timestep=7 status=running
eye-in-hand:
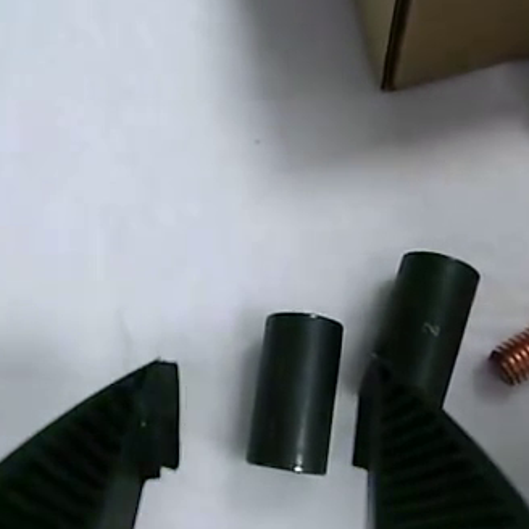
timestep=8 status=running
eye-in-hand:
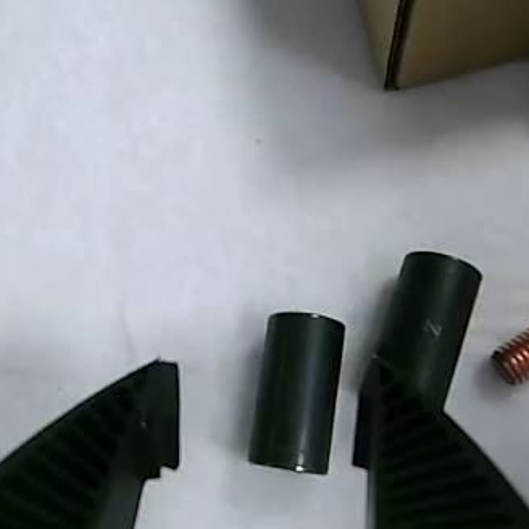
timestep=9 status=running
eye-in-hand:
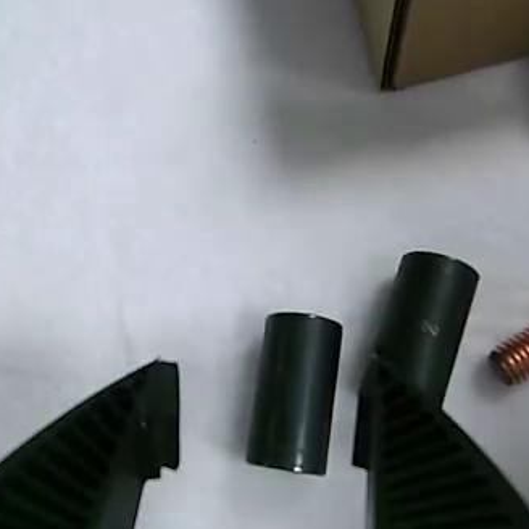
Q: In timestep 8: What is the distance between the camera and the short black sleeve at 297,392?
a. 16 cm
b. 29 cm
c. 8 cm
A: a. 16 cm
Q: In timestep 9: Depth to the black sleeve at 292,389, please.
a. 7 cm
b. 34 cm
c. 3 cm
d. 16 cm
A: d. 16 cm
